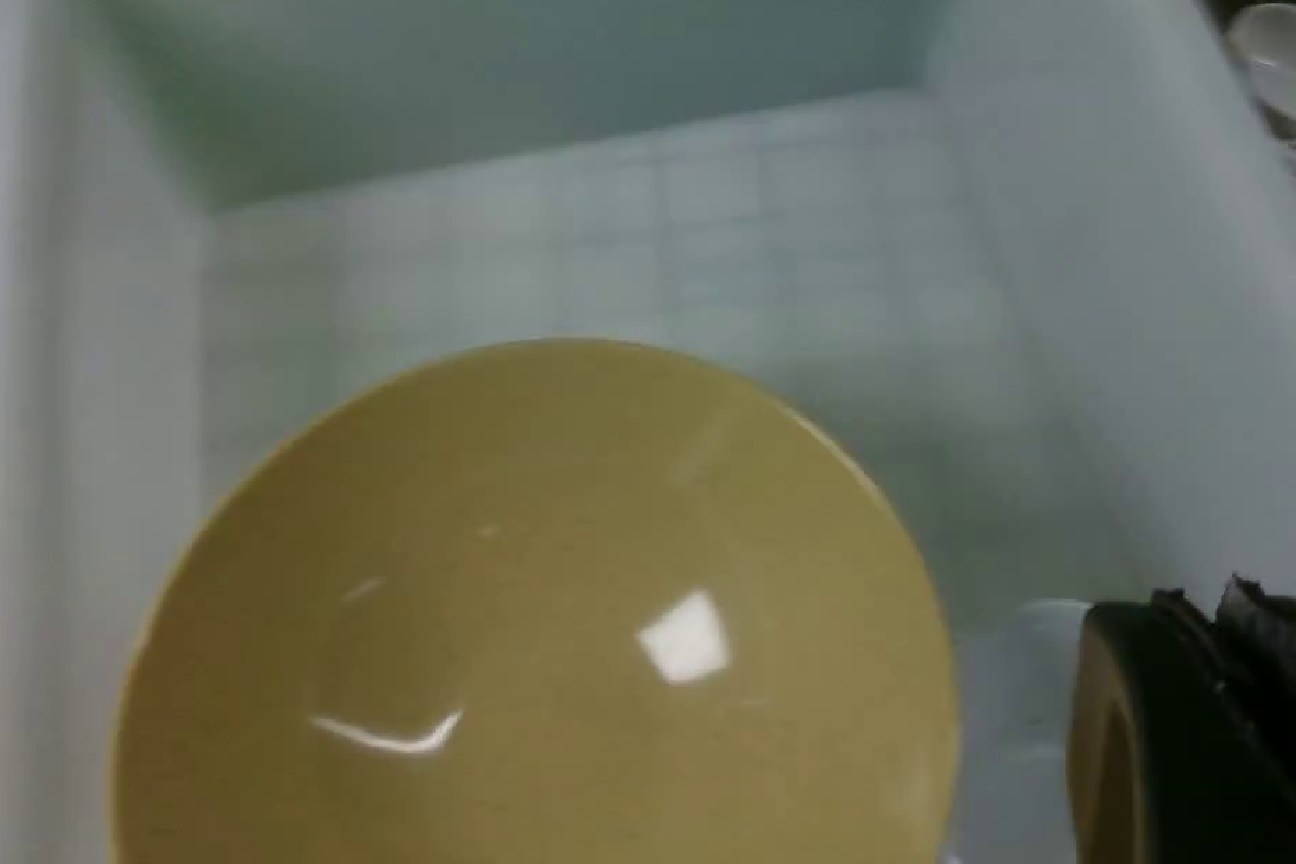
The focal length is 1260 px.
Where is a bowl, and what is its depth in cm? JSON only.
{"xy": [540, 613], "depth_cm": 41.9}
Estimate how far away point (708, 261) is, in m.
0.559
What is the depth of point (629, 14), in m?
0.546
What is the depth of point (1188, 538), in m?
0.442
